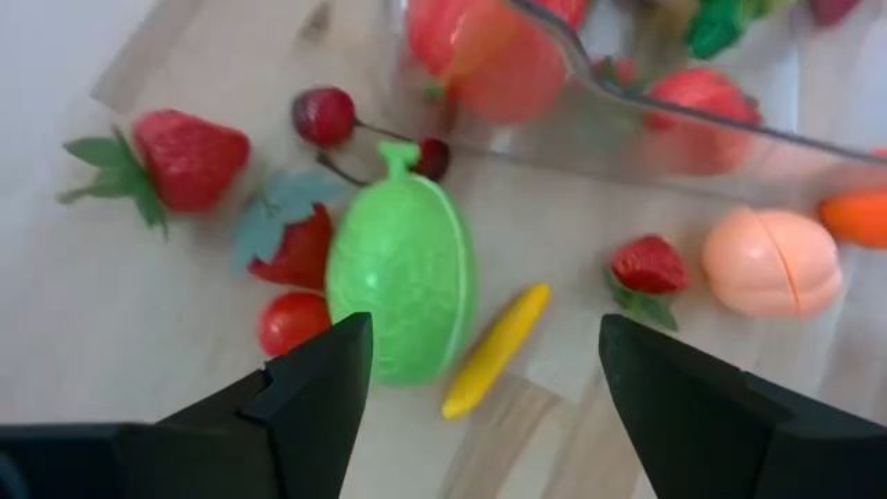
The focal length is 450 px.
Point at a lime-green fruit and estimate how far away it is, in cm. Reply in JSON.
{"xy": [402, 270], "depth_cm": 13.6}
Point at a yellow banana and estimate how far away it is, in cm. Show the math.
Location: (495, 345)
Opposite edges: (445, 418), (543, 283)
Size in pixels = √((543 − 445)² + (418 − 283)²) = 167 px
True size ≈ 6.7 cm
Depth = focal length × true size ÷ size in pixels = 450 × 6.7 ÷ 167 = 18.1 cm
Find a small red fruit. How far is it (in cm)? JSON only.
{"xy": [290, 322], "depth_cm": 14.5}
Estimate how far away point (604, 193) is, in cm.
20.8
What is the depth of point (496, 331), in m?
0.18
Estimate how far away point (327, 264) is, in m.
0.15
